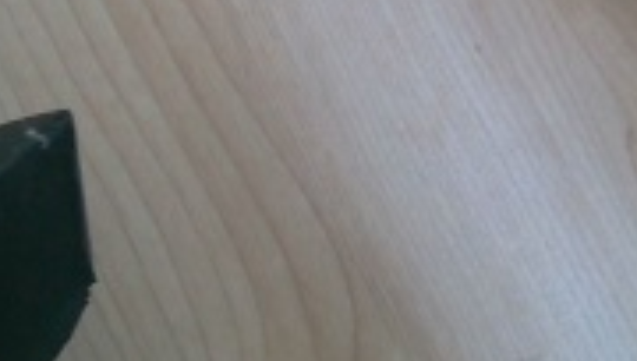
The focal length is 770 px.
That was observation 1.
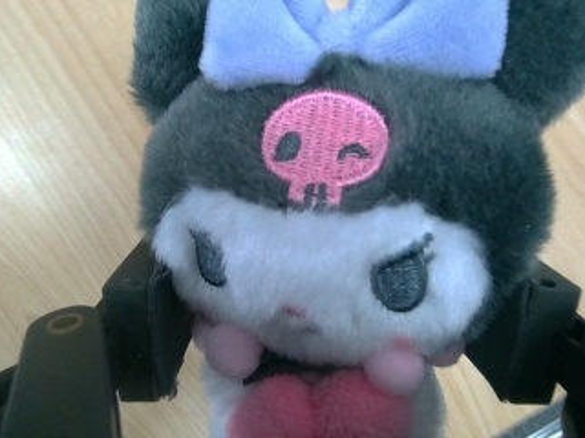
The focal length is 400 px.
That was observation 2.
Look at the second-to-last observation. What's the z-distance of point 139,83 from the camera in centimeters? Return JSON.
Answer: {"answer_cm": 23.2}
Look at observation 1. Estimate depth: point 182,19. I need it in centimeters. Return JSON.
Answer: {"answer_cm": 23.4}
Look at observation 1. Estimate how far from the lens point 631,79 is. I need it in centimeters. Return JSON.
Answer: {"answer_cm": 23.5}
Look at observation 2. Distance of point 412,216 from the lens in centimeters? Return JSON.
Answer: {"answer_cm": 6.1}
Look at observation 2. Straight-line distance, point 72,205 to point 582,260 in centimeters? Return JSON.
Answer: {"answer_cm": 32.1}
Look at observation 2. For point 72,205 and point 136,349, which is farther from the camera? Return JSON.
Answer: {"answer": "point 72,205"}
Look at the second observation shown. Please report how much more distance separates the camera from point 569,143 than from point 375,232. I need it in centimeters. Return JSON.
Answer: {"answer_cm": 18.5}
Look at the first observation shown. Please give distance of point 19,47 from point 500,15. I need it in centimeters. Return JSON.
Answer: {"answer_cm": 14.6}
